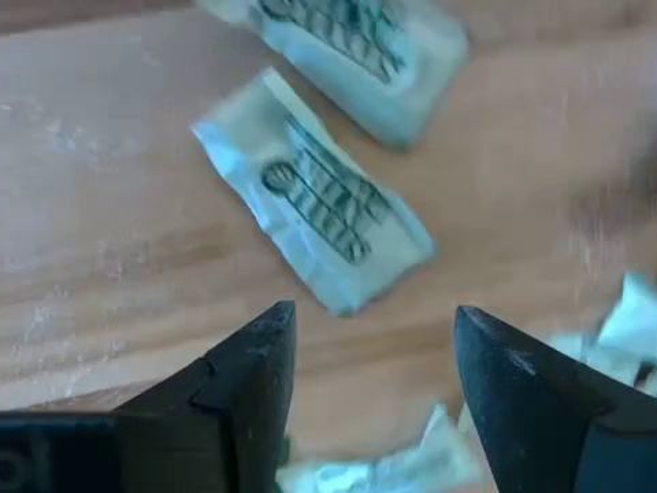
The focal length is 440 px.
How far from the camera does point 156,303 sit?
0.116 metres

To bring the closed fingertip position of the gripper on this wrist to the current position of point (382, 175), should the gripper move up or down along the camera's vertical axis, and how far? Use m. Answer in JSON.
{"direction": "up", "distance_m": 0.038}

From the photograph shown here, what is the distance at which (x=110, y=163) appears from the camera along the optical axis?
103 mm

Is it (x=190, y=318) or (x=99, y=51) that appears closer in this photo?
(x=99, y=51)

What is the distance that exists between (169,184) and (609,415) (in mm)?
97

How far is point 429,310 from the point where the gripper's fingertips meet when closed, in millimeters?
24

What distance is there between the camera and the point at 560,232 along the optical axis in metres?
0.124

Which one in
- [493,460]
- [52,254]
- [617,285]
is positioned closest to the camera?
[493,460]

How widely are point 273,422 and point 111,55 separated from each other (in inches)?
3.27

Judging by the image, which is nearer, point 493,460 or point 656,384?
point 493,460

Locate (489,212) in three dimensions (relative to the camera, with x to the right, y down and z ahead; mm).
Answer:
(44, -9, 119)

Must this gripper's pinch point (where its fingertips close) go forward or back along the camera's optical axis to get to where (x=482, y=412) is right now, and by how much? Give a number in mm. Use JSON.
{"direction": "back", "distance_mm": 20}

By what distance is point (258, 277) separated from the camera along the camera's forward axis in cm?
11.7

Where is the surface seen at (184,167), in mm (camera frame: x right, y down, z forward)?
(-34, -18, 105)

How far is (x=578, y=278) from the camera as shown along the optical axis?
130 millimetres

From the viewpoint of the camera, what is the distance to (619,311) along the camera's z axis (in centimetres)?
13.1

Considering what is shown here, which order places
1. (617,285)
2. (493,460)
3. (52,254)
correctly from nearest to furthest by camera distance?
(493,460)
(52,254)
(617,285)

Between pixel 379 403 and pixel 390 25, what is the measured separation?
0.345 ft

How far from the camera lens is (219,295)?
0.118m

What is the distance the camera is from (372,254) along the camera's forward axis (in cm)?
11.4

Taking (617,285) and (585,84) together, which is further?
(617,285)

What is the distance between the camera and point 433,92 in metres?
0.104

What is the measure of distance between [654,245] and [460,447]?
8.5 cm

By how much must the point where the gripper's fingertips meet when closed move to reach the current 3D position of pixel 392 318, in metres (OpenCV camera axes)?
(0.005, 0.001, 0.018)

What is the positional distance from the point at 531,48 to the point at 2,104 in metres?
0.121

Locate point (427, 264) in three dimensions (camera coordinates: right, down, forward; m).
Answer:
(0.028, 0.005, 0.122)
